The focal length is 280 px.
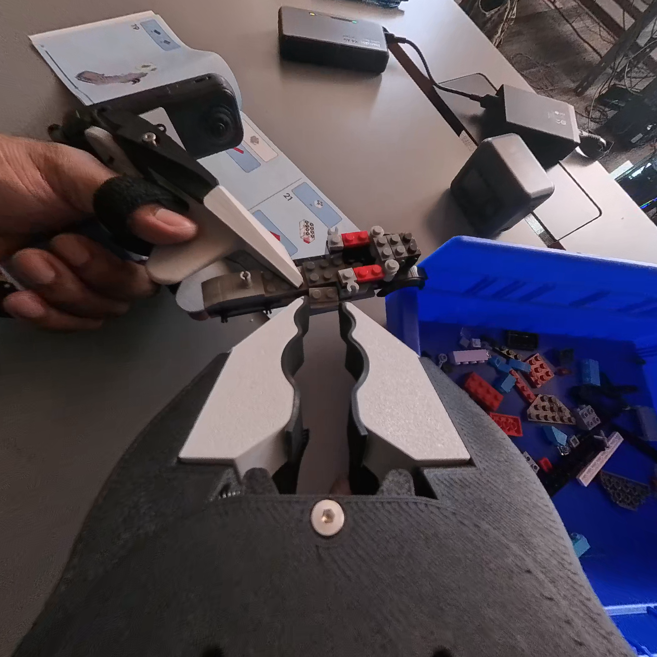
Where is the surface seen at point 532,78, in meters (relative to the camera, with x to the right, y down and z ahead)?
(1.421, -1.737, 1.915)

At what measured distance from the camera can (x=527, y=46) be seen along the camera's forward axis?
202.5cm

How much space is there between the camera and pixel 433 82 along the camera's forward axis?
35.6cm

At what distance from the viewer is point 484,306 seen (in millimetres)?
226

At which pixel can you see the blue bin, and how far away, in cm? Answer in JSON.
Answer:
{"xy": [498, 270], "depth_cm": 18.2}

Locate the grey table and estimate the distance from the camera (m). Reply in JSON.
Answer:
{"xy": [355, 142], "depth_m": 0.306}

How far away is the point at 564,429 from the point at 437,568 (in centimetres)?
27.9

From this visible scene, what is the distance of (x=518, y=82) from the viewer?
39.4 centimetres

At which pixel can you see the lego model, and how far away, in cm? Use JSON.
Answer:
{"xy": [359, 265], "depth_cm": 16.1}

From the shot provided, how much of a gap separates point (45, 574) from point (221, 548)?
217mm

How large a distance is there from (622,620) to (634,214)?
43.1cm

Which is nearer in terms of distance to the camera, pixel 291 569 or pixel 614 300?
pixel 291 569

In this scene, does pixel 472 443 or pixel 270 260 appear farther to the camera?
pixel 270 260

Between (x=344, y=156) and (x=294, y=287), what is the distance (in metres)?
0.22

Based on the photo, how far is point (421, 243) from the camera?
0.28 meters

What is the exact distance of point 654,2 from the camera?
1.52 meters

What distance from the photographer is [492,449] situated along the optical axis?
0.221 feet

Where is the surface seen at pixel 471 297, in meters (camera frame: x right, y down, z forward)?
(0.110, -0.024, 0.213)

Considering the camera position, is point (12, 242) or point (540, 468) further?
point (540, 468)

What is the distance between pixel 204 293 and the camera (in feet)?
0.48
